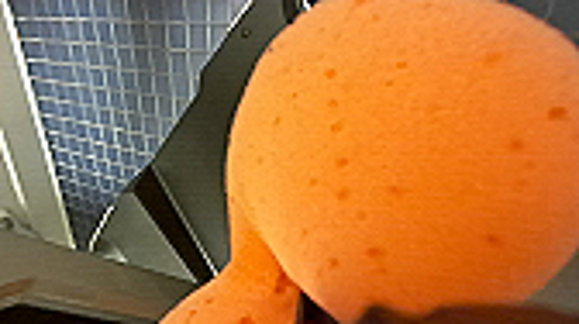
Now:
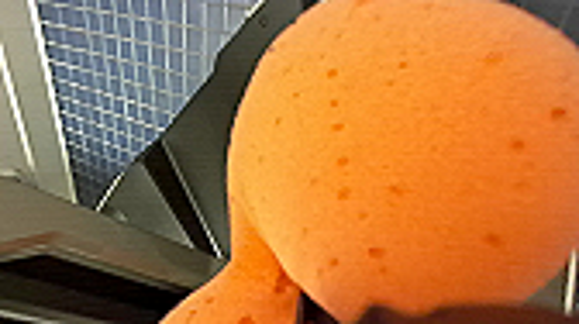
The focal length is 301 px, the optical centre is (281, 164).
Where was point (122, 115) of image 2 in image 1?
[112, 145]
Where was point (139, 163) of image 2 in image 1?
[130, 193]
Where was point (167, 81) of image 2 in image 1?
[156, 106]
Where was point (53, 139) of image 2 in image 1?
[44, 175]
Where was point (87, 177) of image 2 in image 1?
[83, 211]
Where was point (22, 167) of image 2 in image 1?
[14, 207]
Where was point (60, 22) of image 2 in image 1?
[44, 57]
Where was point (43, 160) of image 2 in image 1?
[34, 198]
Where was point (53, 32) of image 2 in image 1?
[37, 67]
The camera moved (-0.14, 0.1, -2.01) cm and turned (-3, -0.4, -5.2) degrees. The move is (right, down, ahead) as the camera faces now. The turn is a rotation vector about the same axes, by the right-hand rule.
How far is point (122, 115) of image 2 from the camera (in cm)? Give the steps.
Match in image 1: (112, 145)
Lens distortion: small
With the camera's turn undone = (112, 145) rotated by (3, 0.4, 5.2) degrees = (117, 114)
Parallax in x = 117 − 122 = -5 px, too small to triangulate
Estimated depth ≈ 83.8 cm
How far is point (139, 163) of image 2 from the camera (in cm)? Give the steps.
Match in image 1: (130, 193)
Lens distortion: small
With the camera's turn undone = (130, 193) rotated by (3, 0.4, 5.2) degrees = (132, 164)
Parallax in x = 132 − 139 = -7 px, too small to triangulate
Estimated depth ≈ 45.0 cm
